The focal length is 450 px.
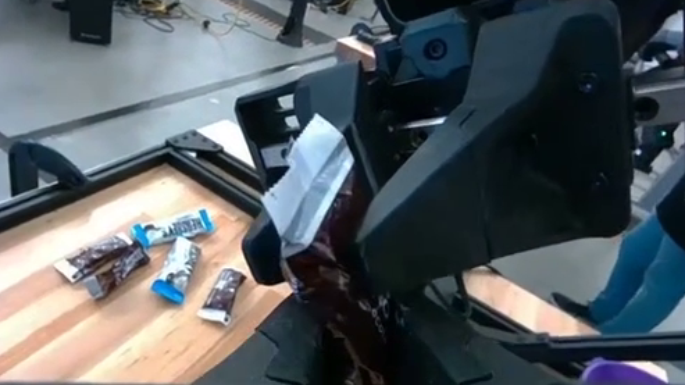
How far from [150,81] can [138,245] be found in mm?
2687

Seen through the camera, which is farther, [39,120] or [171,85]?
[171,85]

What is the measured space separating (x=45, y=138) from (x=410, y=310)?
94.60 inches

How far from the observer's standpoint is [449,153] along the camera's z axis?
0.313 feet

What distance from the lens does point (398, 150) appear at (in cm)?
15.9

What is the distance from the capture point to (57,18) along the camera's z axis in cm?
313.7

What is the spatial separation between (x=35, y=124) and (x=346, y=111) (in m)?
2.463

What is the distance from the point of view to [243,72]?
3474 millimetres

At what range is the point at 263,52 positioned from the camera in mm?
4001

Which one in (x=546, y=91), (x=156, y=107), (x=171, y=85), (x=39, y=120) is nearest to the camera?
(x=546, y=91)

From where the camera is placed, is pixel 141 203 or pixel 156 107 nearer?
pixel 141 203

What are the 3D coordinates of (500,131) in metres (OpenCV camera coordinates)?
(0.035, -0.013, 0.103)

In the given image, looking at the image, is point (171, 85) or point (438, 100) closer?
point (438, 100)

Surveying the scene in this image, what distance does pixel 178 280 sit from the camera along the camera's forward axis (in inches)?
17.84

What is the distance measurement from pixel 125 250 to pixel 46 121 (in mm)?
2109

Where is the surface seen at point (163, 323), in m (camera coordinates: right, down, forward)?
(-0.173, 0.126, 0.418)

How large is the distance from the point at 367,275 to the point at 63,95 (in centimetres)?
280.2

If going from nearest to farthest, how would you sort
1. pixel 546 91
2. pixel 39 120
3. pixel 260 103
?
pixel 546 91, pixel 260 103, pixel 39 120

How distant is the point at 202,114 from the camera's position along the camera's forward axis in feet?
8.953

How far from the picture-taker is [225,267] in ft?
1.668

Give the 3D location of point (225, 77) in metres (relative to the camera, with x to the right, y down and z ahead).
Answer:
(-0.861, -0.844, 3.311)

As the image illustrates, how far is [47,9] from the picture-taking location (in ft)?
10.526

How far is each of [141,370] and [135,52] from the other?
10.668 feet
